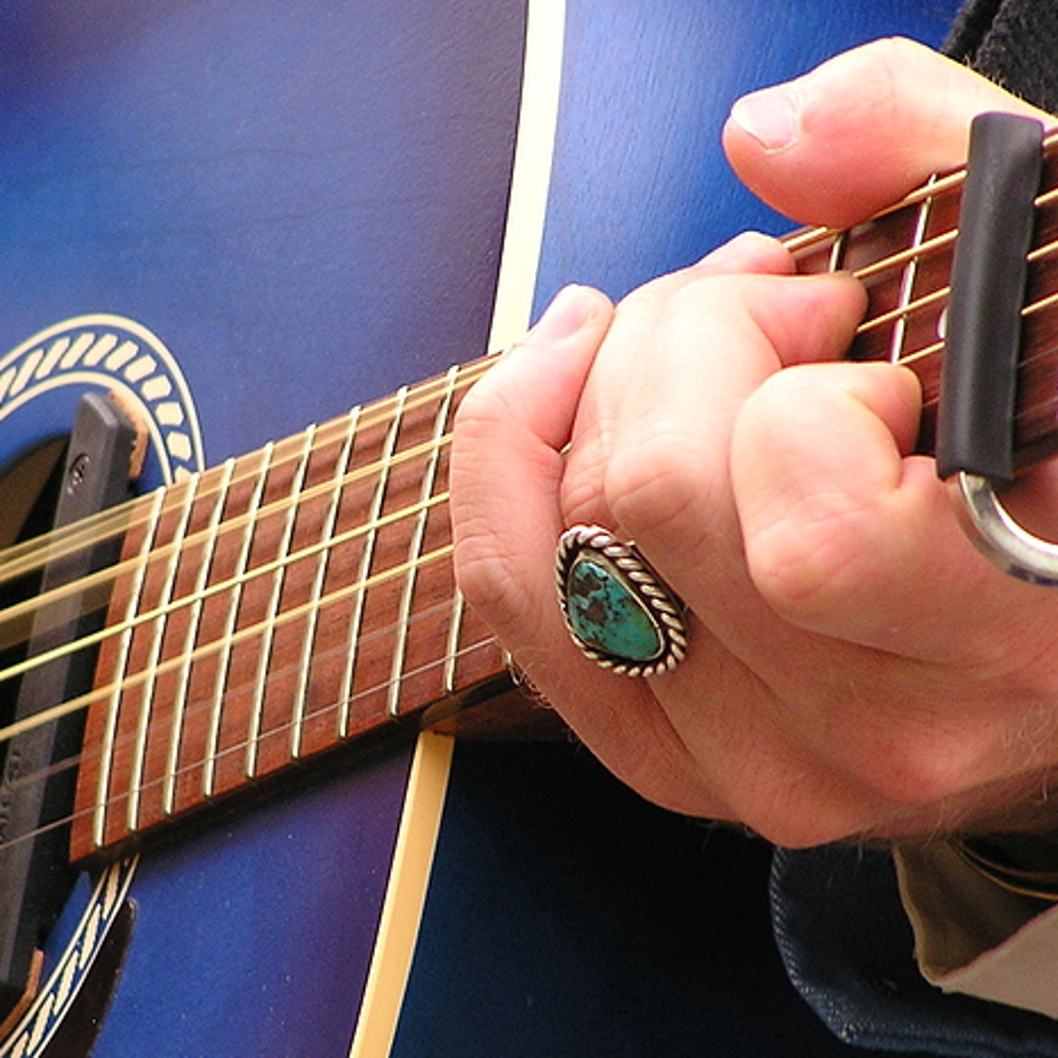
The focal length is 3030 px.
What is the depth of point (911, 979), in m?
0.419
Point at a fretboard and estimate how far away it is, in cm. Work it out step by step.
Position in the image: (278, 616)
Opposite edges: (73, 857), (477, 366)
Apparent size = √((477 − 73)² + (857 − 366)²) = 636 px
Physical size ≈ 9.3 cm
Distance from the camera = focal length × physical size / apparent size = 3030 × 9.3 / 636 = 44.3 cm
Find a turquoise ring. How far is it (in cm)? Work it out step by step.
Position in the image: (620, 605)
Opposite edges: (568, 530), (668, 670)
Apparent size = √((668 − 568)² + (670 − 530)²) = 172 px
Physical size ≈ 2.1 cm
Distance from the camera = focal length × physical size / apparent size = 3030 × 2.1 / 172 = 37.0 cm
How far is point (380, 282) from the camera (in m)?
0.456
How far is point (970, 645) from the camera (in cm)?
35.4
